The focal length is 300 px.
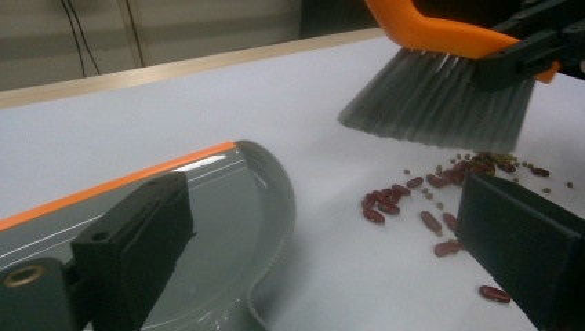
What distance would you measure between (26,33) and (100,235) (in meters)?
1.397

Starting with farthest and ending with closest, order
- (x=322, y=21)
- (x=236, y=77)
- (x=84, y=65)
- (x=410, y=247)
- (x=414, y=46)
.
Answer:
(x=322, y=21) > (x=84, y=65) > (x=236, y=77) > (x=410, y=247) > (x=414, y=46)

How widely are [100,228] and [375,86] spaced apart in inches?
7.03

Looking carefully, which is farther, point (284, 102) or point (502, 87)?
point (284, 102)

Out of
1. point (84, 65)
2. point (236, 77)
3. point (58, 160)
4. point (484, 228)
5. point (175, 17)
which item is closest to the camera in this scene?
point (484, 228)

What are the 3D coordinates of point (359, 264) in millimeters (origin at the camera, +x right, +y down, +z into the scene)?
(42, 62, 190)

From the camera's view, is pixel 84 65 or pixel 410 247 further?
pixel 84 65

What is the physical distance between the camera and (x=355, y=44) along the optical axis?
20.69 inches

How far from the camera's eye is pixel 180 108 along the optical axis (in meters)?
0.320

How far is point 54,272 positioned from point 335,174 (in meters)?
0.214

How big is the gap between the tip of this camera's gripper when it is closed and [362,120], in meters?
0.104

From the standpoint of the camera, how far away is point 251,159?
0.794ft

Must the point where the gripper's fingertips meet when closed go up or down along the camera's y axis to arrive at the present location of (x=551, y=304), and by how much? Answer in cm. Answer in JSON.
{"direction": "down", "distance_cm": 1.9}

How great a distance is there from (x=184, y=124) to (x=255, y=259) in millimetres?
172

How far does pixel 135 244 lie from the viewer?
0.064 meters

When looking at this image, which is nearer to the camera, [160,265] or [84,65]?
[160,265]

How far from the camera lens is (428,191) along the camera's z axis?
0.245 metres

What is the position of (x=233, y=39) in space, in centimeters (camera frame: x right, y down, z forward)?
(-30.6, -65.7, 155.2)

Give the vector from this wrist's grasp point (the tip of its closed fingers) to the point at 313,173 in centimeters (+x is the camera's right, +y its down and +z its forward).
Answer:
(0.8, -0.1, 14.1)

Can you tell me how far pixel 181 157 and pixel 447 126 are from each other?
20.5 cm

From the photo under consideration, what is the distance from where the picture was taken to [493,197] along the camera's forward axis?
69 millimetres

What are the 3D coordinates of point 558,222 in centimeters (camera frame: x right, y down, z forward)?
(5.0, 1.1, 5.6)

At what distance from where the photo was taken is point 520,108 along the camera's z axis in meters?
0.200

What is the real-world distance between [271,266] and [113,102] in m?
0.261

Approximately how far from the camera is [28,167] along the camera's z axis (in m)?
0.236

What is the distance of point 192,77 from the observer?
377 millimetres

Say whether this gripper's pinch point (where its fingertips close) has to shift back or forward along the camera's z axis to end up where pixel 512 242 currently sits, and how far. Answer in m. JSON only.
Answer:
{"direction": "back", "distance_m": 0.049}
